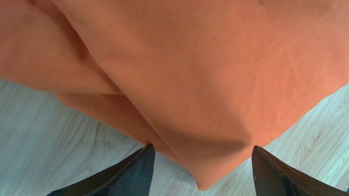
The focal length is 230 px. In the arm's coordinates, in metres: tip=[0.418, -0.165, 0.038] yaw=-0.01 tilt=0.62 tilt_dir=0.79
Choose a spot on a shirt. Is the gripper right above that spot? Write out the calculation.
Shirt: pixel (208, 89)
Going straight down, the gripper lands at: (203, 152)
Error right in the picture ~ -0.002 m
Error up in the picture ~ 0.045 m
Picture right, in the arm's axes = (cos(yaw), sin(yaw)) = (cos(-0.01), sin(-0.01)) = (1.000, -0.010)
Picture up, in the arm's axes = (-sin(yaw), cos(yaw)) = (0.010, 1.000)
Move = error right * picture right + error up * picture up = -0.002 * (1.000, -0.010) + 0.045 * (0.010, 1.000) = (-0.002, 0.045) m
Target = tip + move = (0.418, -0.165) + (-0.002, 0.045) = (0.416, -0.120) m
Length of the move = sqrt((-0.002)**2 + 0.045**2) = 0.045 m
Lined up (within 0.02 m)? 0.045 >= 0.02, so no
